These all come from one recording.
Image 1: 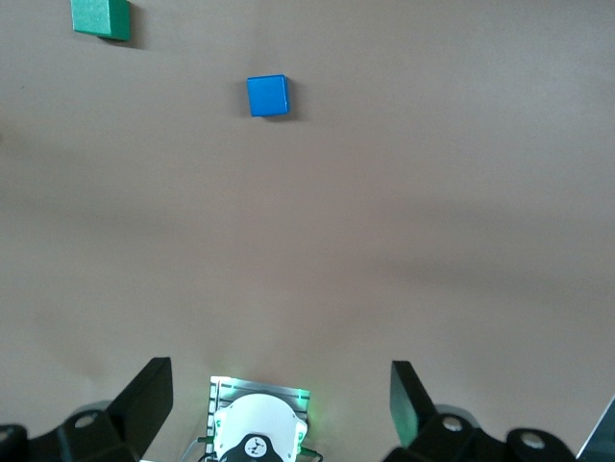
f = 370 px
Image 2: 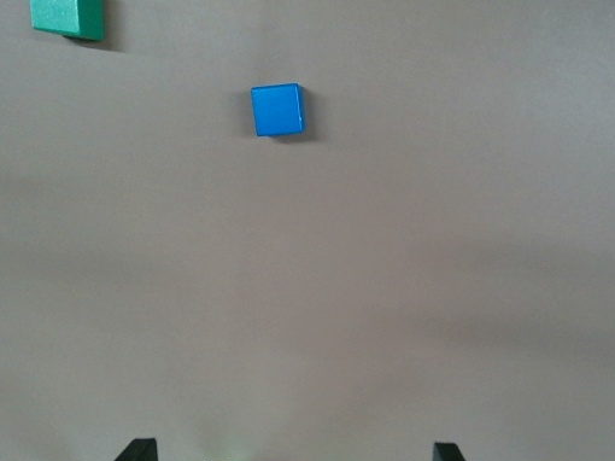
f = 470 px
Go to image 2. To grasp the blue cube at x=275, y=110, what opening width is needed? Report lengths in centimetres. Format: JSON {"value_cm": 5.4}
